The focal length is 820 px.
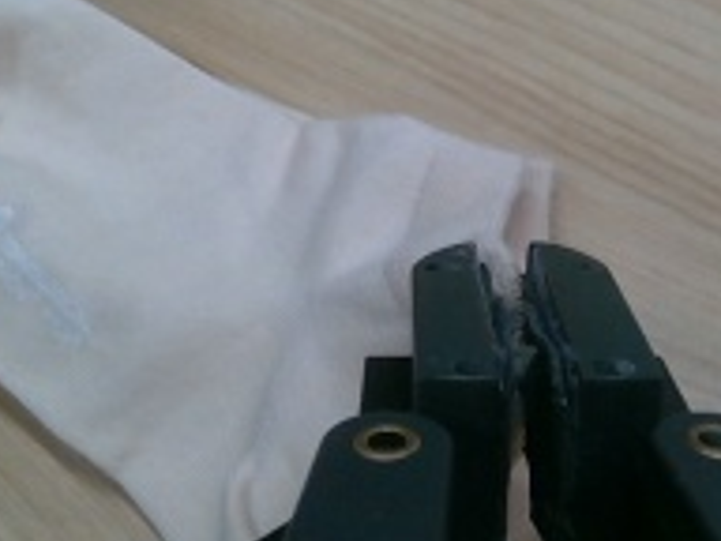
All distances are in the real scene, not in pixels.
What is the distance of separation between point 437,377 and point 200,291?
0.077 metres

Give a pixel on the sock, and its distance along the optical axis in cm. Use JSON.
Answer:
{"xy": [152, 253], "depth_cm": 15.7}

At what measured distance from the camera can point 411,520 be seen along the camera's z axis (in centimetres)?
6.0

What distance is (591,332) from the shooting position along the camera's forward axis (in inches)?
3.15

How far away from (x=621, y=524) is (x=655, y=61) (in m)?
0.130

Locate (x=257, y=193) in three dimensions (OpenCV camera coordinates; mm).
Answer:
(-20, -15, 167)

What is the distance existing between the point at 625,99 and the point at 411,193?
0.059 metres

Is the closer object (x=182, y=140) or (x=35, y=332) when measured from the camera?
(x=35, y=332)

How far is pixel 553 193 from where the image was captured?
0.162 m

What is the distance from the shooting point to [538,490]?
8.1 centimetres

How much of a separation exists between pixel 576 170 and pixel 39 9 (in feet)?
0.427

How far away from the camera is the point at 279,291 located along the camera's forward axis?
14.0 cm

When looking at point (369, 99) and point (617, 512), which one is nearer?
point (617, 512)

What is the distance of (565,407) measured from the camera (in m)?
0.075

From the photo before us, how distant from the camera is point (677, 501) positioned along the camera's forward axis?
6.2 centimetres

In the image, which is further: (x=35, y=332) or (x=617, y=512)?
(x=35, y=332)

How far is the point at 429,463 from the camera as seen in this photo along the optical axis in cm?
6.7

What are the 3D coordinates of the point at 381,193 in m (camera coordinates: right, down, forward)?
(0.004, -0.014, 0.146)
